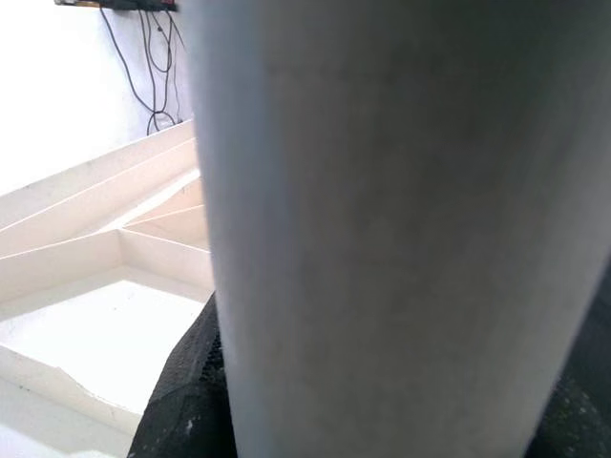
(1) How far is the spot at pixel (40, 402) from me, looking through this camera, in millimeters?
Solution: About 203 mm
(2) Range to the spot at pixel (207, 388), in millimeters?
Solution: About 62 mm
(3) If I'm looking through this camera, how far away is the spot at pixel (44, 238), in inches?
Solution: About 12.5 in
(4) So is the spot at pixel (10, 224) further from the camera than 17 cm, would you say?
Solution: Yes
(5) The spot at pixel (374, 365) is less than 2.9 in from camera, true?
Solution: Yes
